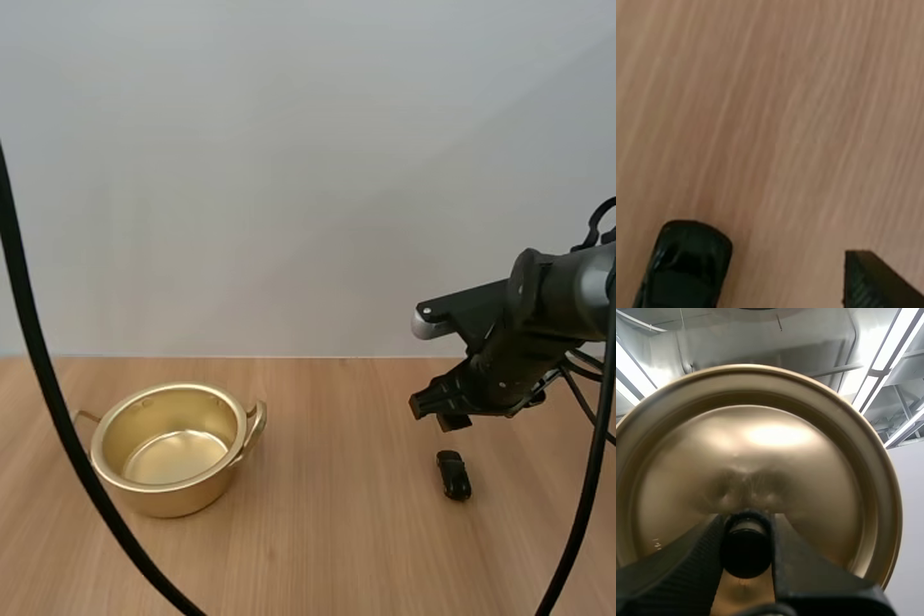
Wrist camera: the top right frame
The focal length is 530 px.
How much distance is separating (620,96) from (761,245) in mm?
80

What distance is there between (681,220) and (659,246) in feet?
0.041

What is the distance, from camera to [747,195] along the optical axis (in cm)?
20.6

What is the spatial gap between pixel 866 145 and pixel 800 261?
54 mm

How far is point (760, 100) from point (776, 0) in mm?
44

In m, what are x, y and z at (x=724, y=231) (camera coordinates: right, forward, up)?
(-0.017, 0.203, -0.030)

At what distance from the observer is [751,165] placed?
20.7 centimetres

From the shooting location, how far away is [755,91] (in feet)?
0.693

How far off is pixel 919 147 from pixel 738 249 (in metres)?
0.085

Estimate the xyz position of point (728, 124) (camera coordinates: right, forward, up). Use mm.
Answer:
(-16, 208, 12)

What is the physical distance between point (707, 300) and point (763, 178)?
0.167ft

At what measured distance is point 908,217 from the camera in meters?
0.212

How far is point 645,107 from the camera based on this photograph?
0.205 metres

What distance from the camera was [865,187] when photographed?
21.2 centimetres

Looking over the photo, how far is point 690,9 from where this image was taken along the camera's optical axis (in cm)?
21.2

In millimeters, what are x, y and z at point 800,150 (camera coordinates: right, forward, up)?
(12, 210, 2)

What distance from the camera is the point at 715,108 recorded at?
0.209 m

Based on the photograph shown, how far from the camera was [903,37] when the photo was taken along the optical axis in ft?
0.726
